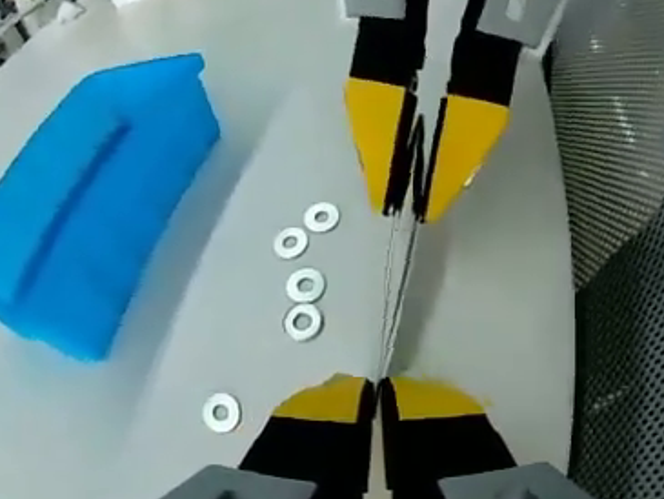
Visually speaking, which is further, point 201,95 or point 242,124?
point 242,124

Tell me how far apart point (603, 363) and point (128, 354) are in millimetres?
207

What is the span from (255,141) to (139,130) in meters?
0.073

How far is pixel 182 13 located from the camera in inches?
15.33

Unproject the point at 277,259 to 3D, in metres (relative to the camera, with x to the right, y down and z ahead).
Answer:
(-0.024, 0.005, 0.167)

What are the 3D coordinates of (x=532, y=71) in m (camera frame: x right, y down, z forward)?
(0.127, -0.113, 0.204)

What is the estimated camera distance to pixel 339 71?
238 mm

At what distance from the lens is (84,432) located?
0.137 metres

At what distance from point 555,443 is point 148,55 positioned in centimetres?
44.3

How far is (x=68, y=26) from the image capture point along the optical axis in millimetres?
592

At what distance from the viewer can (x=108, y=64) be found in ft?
1.160

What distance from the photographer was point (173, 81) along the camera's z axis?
20.1cm

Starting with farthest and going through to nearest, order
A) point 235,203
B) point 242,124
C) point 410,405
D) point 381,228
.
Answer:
1. point 242,124
2. point 235,203
3. point 381,228
4. point 410,405

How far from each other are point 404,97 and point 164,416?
151mm

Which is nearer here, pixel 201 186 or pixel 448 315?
pixel 448 315

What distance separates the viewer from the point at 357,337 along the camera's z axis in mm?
141

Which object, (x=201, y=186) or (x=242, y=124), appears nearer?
(x=201, y=186)

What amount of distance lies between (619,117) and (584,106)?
0.025 m

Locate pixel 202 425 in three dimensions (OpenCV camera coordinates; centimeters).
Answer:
(-5.1, 6.9, 13.3)

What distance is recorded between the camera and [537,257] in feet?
0.461

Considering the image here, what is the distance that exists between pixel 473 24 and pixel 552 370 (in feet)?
0.400

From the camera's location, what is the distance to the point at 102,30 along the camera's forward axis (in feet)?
1.510

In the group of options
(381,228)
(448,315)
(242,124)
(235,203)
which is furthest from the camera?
(242,124)
